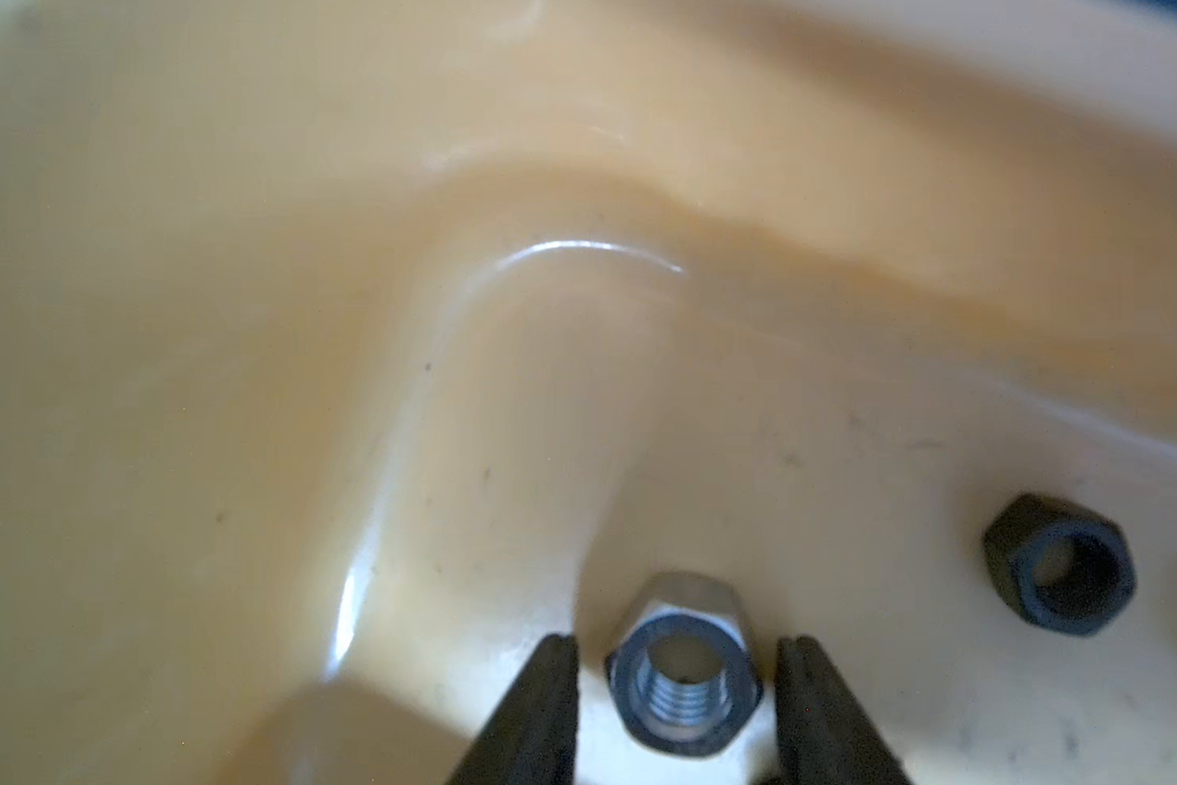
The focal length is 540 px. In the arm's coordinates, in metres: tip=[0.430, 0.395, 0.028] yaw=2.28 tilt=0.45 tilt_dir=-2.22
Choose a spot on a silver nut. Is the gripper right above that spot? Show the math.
Silver nut: pixel (684, 684)
Spot straight below the gripper: (661, 666)
Offset right in the image ≈ 0.004 m
Offset up in the image ≈ -0.005 m
Image right, in the arm's axes = (cos(yaw), sin(yaw)) = (cos(2.28), sin(2.28)) = (-0.651, 0.759)
Image up, in the arm's axes = (-sin(yaw), cos(yaw)) = (-0.759, -0.651)
Move = offset right * image right + offset up * image up = 0.004 * (-0.651, 0.759) + (-0.005) * (-0.759, -0.651) = (0.001, 0.006) m
New position = tip + move = (0.430, 0.395) + (0.001, 0.006) = (0.431, 0.401) m
Distance to move = sqrt(0.001^2 + 0.006^2) = 0.006 m
Lined up (within 0.02 m)? 0.006 < 0.02, so yes
